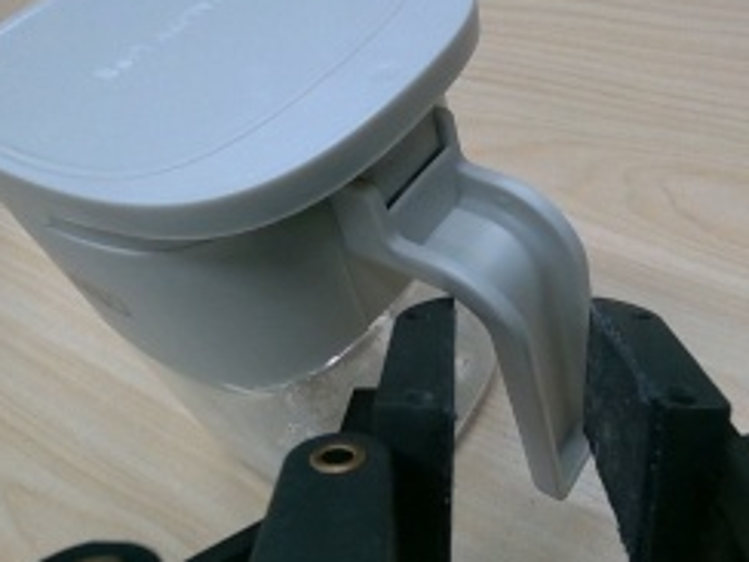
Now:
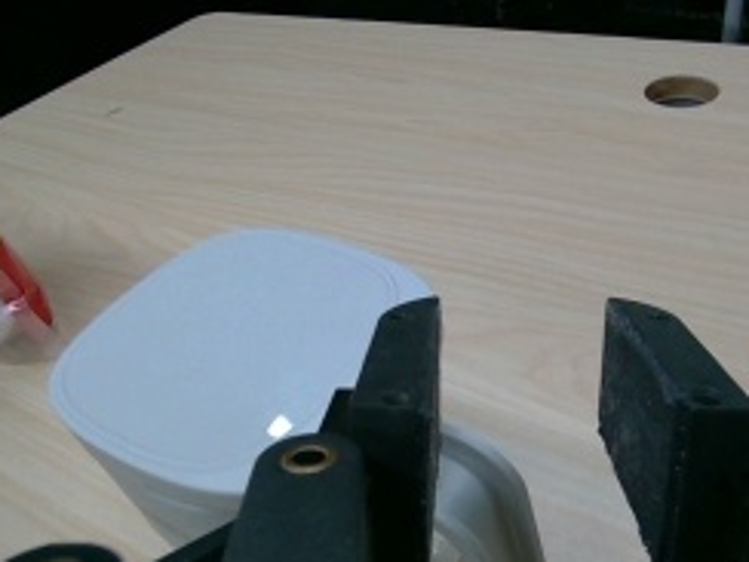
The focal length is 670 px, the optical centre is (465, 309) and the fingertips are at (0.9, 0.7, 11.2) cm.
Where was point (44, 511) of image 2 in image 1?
[14, 336]
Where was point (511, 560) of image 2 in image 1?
[556, 374]
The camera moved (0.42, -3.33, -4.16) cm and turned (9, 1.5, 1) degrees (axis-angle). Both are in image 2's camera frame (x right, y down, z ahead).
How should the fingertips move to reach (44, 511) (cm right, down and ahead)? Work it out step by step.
In image 1: (14, 336)
Lens distortion: small
With the camera's turn undone = (14, 336) rotated by (-9, -1.5, -1) degrees = (-20, 453)
Parallax in x = -20 - 44 = -64 px
Pixels from centre = -20 - 465 = -485 px
Depth = (focal length · move right - pixels from centre · move ahead) / parallax = (670 · 0.42 - (-485) · (-4.16)) / (-64) = (281.4 - 2017.6) / (-64) = -1736.2 / (-64) = 27.1 cm
Right of the camera ≈ -17.2 cm
Down from the camera ≈ 8.3 cm
From the fingertips = (right, down, depth) - fingertips = (-17.2, 8.3, 27.1) - (0.9, 0.7, 11.2) = (-18.1, 7.6, 15.9) cm
Between the fingers? no
